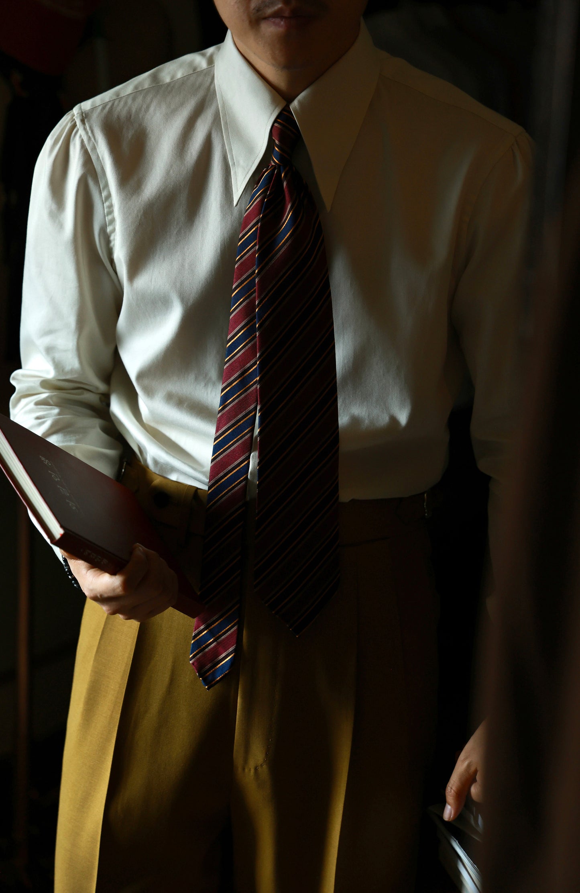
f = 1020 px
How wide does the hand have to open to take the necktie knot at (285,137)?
25 millimetres.
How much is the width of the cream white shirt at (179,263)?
490 millimetres.
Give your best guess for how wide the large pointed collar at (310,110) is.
144 millimetres.
